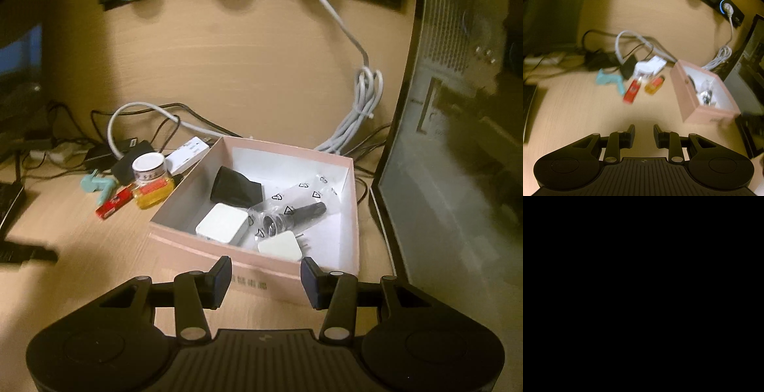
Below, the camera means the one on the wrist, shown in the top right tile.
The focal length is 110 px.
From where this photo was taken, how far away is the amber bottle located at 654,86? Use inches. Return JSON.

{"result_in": 10.9}

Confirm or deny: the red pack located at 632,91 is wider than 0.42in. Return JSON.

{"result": true}

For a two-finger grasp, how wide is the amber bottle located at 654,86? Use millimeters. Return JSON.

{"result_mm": 31}

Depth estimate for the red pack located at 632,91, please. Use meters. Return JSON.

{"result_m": 0.262}

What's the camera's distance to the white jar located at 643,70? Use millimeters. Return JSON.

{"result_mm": 287}

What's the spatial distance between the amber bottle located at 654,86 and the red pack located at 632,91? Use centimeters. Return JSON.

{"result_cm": 5.7}

